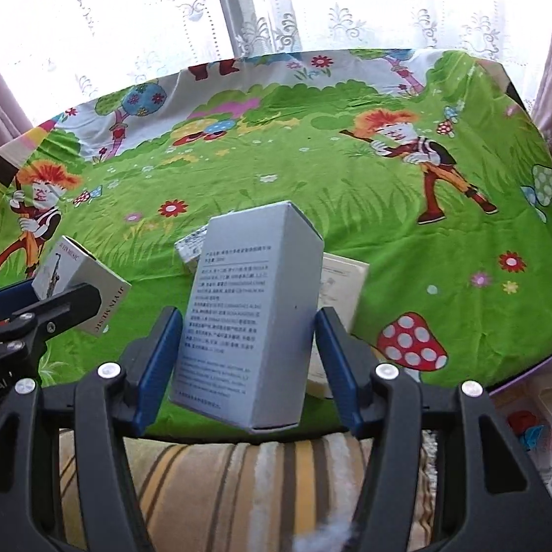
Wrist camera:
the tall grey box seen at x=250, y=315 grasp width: 5 centimeters
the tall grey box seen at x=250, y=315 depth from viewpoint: 10 centimeters
